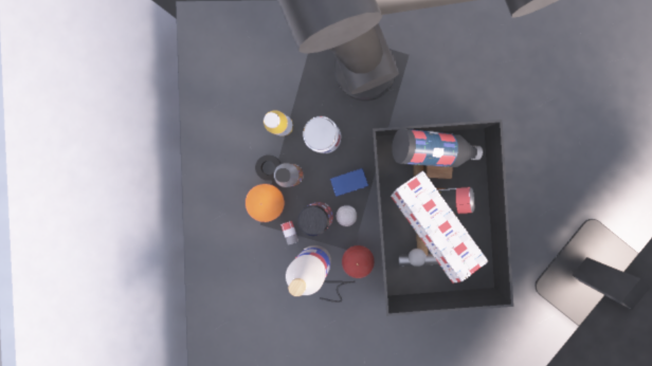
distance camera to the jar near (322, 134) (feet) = 3.9
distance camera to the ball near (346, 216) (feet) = 4.2
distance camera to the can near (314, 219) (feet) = 3.9
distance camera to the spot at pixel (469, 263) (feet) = 3.6
